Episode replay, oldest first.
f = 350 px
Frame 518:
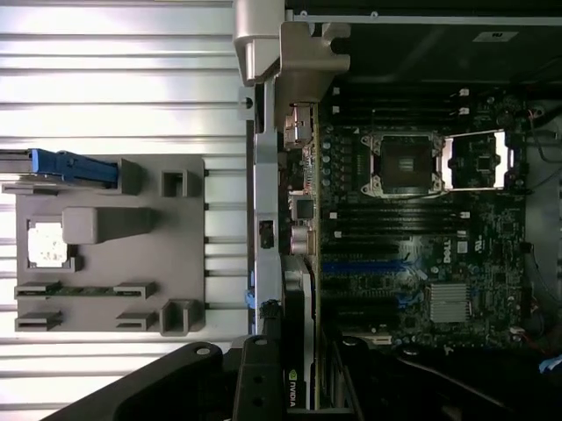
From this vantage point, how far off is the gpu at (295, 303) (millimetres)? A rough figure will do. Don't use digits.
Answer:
one hundred thirty-six millimetres
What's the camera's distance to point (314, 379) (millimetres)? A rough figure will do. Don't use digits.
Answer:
one hundred thirty-one millimetres
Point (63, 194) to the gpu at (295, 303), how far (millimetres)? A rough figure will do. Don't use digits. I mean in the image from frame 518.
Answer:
three hundred seventy-four millimetres
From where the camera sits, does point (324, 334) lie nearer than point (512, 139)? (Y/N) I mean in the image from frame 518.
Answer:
Y
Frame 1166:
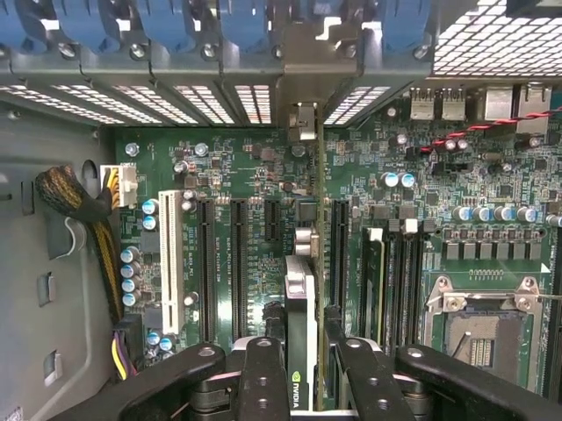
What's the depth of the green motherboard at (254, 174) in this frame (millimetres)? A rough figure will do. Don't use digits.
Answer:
two hundred ten millimetres
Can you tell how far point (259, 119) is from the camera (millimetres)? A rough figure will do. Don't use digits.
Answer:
one hundred eighty-one millimetres
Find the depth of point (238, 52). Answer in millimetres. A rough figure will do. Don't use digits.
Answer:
ninety-eight millimetres
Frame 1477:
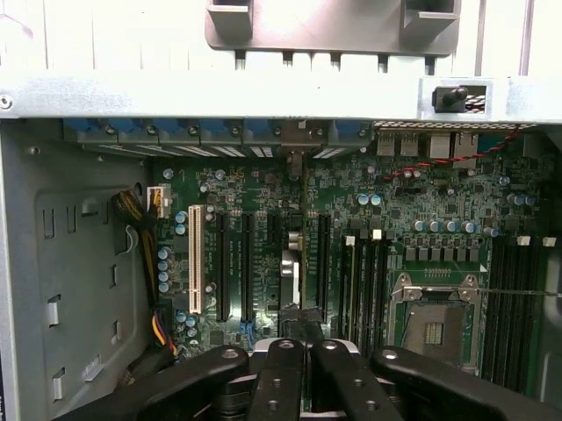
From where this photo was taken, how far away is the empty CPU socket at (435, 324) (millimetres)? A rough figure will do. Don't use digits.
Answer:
two hundred eighty-seven millimetres
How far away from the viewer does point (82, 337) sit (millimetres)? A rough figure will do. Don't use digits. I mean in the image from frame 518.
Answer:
four hundred eleven millimetres
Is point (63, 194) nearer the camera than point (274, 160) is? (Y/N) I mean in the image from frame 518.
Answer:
N
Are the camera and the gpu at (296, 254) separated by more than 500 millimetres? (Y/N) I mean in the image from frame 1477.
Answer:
N
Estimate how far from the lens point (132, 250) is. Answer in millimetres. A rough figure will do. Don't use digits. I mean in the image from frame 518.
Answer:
four hundred five millimetres
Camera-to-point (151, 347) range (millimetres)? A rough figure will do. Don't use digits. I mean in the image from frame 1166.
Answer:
two hundred fourteen millimetres
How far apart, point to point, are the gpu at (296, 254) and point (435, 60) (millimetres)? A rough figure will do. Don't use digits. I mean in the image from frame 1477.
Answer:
two hundred six millimetres
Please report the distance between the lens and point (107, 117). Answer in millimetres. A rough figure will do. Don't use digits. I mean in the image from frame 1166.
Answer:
one hundred seventy-one millimetres
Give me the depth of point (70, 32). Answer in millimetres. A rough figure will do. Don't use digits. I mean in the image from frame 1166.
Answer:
eighty-seven millimetres
